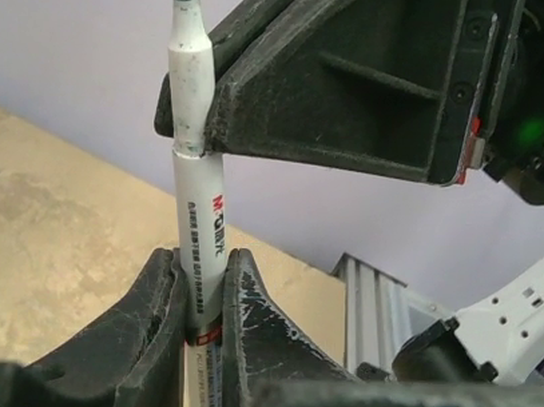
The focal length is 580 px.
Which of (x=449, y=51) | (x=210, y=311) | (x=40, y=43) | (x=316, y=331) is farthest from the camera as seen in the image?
(x=40, y=43)

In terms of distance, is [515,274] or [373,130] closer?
[373,130]

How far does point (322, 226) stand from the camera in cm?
80.1

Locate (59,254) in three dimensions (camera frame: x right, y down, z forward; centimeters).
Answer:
(-21.5, 5.1, 57.2)

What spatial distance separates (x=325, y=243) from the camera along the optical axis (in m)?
0.81

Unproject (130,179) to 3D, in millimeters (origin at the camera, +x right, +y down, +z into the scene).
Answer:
(-183, -31, 733)

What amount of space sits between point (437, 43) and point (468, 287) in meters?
0.72

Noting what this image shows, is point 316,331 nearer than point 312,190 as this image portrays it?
Yes

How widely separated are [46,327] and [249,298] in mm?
444

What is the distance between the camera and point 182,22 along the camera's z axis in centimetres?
9.7

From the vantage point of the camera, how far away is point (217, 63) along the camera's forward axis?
0.11m

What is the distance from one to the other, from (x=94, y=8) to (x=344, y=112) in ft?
2.06

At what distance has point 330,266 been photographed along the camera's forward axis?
32.74 inches

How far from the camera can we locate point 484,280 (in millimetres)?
811

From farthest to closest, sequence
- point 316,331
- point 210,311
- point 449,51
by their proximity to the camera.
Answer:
point 316,331 > point 449,51 > point 210,311

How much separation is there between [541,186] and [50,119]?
65.4 cm

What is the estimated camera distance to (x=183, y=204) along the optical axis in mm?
113

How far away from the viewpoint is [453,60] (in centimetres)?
15.6

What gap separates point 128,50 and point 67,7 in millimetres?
92

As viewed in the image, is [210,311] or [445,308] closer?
[210,311]

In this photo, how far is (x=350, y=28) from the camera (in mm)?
137

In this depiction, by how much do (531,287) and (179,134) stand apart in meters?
0.43

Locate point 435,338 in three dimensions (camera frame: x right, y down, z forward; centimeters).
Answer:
(13.6, 11.3, 50.0)
